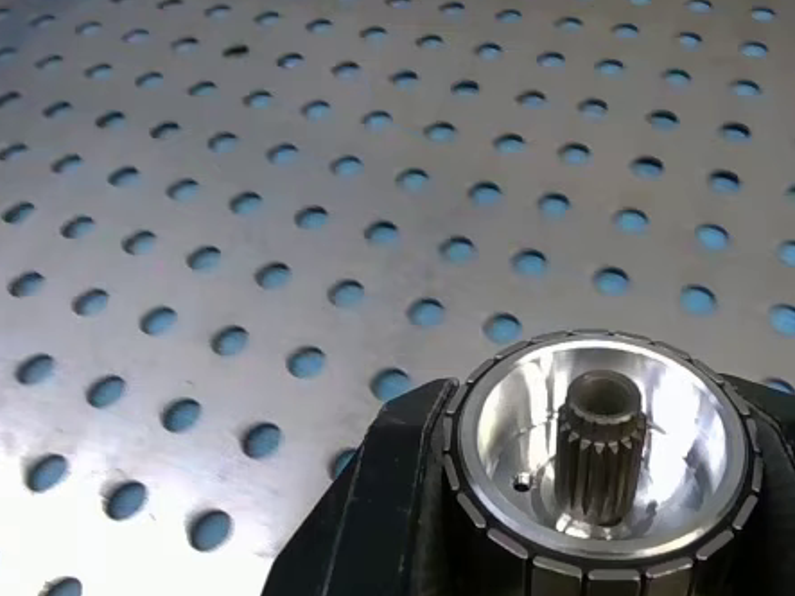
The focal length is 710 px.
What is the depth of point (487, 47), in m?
0.181
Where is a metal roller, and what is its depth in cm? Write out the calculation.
Location: (598, 496)
Edge pixels: (451, 501), (754, 501)
Span in pixels = 754 - 451 = 303 px
Real span ≈ 3.2 cm
Depth = focal length · real span / span in pixels = 710 · 3.2 / 303 = 7.5 cm
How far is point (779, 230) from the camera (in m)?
0.140
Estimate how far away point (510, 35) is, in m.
0.183
